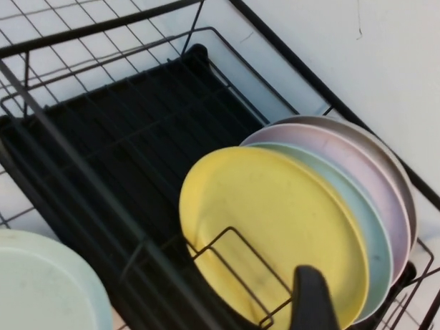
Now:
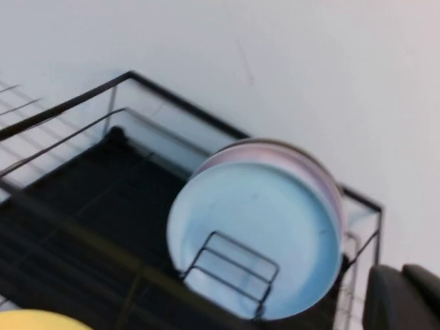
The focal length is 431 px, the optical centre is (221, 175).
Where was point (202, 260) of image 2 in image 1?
[218, 246]
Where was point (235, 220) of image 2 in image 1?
[262, 217]
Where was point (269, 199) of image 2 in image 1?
[305, 211]
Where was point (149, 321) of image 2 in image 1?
[142, 288]
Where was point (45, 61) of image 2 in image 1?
out of view
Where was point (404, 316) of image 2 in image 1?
on the gripper
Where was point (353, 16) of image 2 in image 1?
out of view
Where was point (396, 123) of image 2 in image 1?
out of view
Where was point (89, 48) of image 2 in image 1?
out of view
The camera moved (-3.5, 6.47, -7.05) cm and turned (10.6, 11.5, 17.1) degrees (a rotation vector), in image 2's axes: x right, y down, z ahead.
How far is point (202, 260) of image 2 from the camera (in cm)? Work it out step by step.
In image 1: (218, 246)
Lens distortion: small
With the camera's turn undone = (218, 246) rotated by (-10.6, -11.5, -17.1) degrees = (164, 343)
Shift in y = 343 − 260 = 83 px
Pixels from centre = 343 − 175 = 168 px
Depth = (focal length × move down − pixels from centre × move ahead) ÷ shift = (431 × 6.47 − 168 × (-7.05)) ÷ 83 = (2788.57 − (-1184.4)) ÷ 83 = 3972.97 ÷ 83 = 47.9 cm
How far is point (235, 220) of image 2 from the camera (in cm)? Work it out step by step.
In image 1: (262, 217)
Lens distortion: small
With the camera's turn undone = (262, 217) rotated by (-10.6, -11.5, -17.1) degrees = (199, 297)
Shift in y = 297 − 220 = 77 px
Pixels from centre = 297 − 175 = 122 px
Depth = (focal length × move down − pixels from centre × move ahead) ÷ shift = (431 × 6.47 − 122 × (-7.05)) ÷ 77 = (2788.57 − (-860.1)) ÷ 77 = 3648.67 ÷ 77 = 47.4 cm
